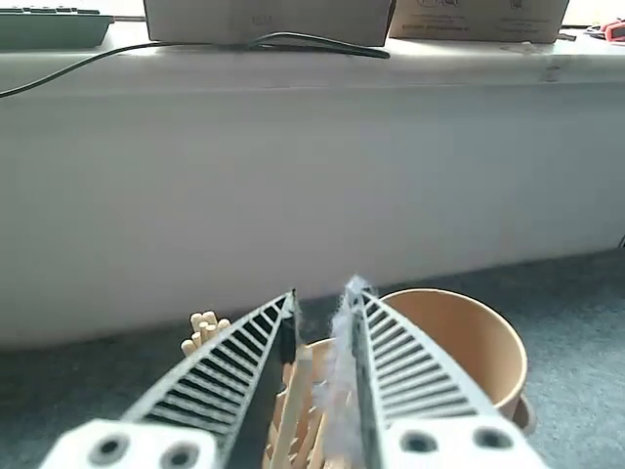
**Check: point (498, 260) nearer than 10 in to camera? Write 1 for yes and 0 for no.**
0

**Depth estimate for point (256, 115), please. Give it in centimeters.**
36.8 cm

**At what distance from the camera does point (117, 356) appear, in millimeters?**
430 mm

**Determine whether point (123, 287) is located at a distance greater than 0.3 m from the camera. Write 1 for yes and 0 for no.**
1

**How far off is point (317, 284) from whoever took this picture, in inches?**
19.8 in

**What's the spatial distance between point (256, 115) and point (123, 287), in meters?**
0.213 m

